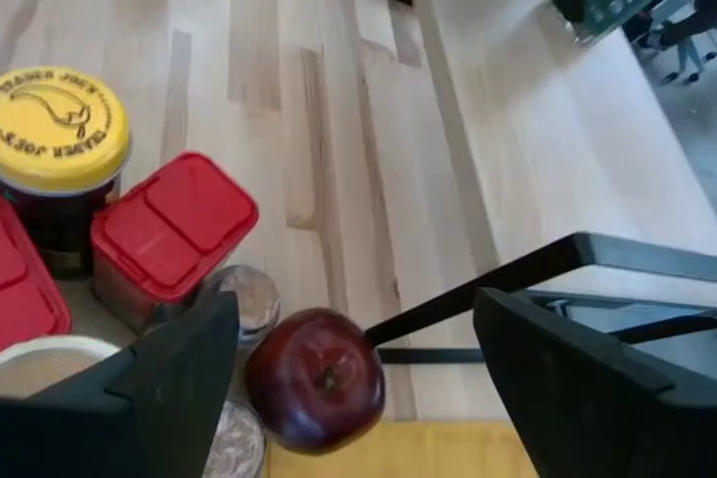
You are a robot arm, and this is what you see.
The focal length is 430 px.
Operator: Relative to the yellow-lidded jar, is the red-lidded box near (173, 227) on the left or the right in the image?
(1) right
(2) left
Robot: (1) right
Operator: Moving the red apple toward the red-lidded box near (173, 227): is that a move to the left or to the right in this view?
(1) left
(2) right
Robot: (1) left
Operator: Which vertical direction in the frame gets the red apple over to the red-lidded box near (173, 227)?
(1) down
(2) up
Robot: (2) up
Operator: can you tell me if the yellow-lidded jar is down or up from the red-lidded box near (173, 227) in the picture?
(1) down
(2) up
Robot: (2) up
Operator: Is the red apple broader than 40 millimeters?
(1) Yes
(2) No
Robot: (1) Yes
